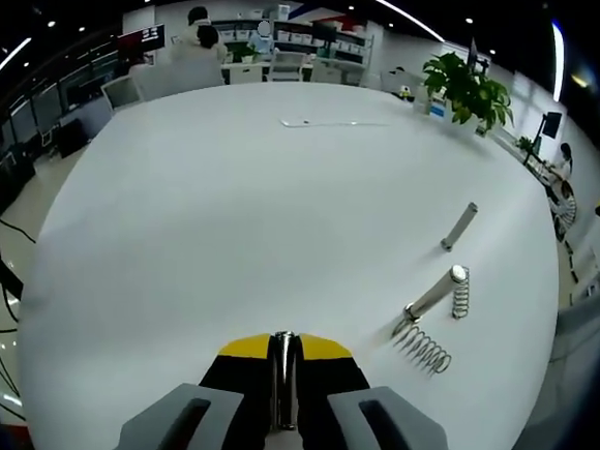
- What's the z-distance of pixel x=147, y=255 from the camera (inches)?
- ~6.1 inches
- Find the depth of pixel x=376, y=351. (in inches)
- ~4.9 inches
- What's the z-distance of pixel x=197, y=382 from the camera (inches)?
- ~3.8 inches
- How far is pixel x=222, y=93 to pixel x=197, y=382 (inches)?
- ~30.6 inches
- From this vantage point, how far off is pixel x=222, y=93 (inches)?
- ~24.2 inches
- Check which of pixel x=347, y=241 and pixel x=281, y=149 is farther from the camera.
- Pixel x=281, y=149
